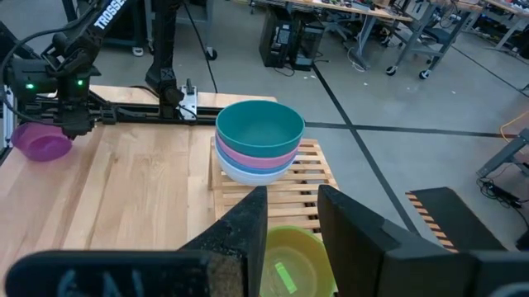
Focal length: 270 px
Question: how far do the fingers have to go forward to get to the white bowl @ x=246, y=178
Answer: 30.6cm.

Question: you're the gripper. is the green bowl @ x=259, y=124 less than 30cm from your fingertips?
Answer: No.

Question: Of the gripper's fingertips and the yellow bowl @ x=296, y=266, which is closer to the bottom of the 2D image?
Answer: The yellow bowl @ x=296, y=266.

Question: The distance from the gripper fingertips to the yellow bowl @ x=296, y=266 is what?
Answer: 33.1cm.

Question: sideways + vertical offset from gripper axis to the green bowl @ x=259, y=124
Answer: Left 2.2cm and down 8.1cm.

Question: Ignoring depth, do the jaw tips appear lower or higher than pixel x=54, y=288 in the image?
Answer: Higher.

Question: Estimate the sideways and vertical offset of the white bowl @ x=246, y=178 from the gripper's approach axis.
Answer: Left 4.2cm and down 14.6cm.

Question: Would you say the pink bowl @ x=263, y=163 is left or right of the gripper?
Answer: Left.

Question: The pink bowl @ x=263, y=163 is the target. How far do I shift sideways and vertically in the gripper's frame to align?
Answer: Left 1.4cm and down 11.2cm.

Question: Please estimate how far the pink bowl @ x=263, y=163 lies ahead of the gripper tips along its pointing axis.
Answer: 29.0cm.

